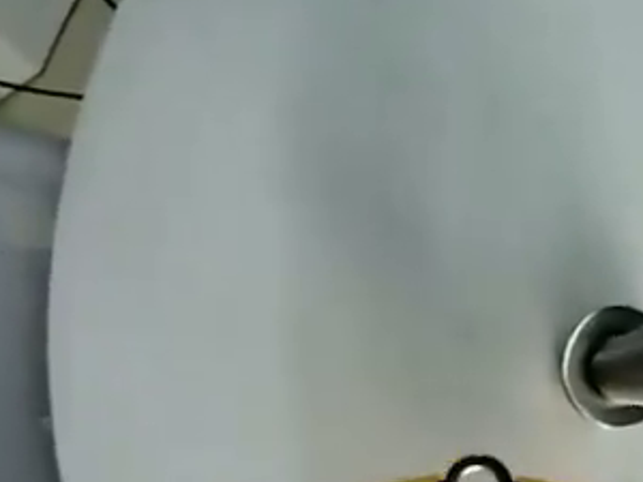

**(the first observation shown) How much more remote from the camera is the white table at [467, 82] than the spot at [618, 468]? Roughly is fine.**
around 58 millimetres

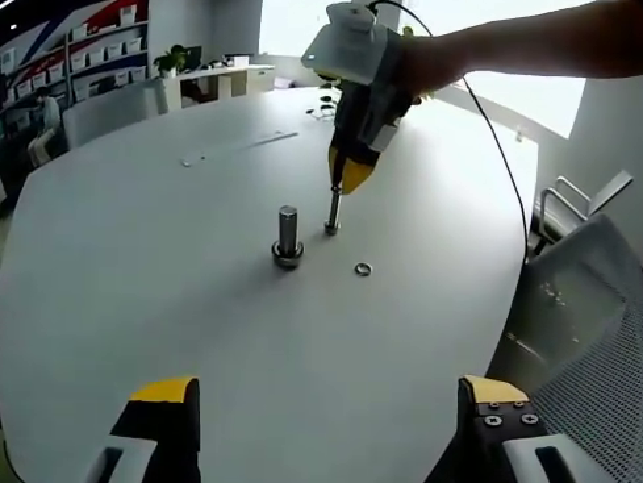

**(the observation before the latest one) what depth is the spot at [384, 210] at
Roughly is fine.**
around 157 millimetres

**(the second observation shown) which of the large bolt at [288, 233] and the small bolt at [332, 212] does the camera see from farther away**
the small bolt

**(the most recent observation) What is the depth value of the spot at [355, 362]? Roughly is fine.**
around 216 millimetres

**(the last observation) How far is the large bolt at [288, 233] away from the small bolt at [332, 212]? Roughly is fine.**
around 82 millimetres

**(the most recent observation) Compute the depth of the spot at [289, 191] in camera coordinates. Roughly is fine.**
around 429 millimetres

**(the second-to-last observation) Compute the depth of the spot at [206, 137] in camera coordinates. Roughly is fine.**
around 195 millimetres

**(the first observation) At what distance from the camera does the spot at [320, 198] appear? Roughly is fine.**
around 167 millimetres

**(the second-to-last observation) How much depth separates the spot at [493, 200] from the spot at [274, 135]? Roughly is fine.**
around 37 millimetres

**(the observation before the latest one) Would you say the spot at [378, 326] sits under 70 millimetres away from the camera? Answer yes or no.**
no

